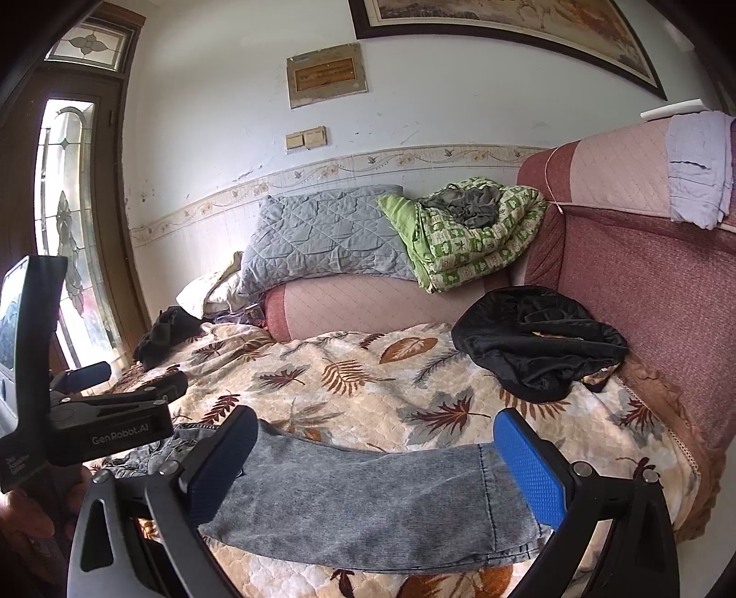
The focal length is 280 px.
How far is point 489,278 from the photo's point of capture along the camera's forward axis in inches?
31.64

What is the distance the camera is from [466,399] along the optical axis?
48.2 cm

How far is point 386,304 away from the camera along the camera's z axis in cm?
83.9

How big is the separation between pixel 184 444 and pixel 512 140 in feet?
4.600

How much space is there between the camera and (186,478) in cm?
6.4

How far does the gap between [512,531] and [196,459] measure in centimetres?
30.0

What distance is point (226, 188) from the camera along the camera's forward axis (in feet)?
3.367

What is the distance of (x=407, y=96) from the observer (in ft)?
2.791

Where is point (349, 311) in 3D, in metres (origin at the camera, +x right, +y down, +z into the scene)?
(-0.071, -0.039, 0.855)

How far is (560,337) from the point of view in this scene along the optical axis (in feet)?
1.652

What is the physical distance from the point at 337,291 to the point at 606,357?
2.426 ft

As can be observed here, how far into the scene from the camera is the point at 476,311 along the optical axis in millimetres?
718

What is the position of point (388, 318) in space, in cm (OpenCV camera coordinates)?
(4.4, -1.7, 84.5)

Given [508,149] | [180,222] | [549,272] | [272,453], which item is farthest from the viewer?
[180,222]

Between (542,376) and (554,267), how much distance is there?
507mm

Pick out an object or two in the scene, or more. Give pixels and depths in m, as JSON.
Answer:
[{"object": "leg hems", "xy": [502, 502], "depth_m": 0.253}]

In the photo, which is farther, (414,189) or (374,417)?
(414,189)

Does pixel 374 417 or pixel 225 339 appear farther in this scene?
pixel 225 339
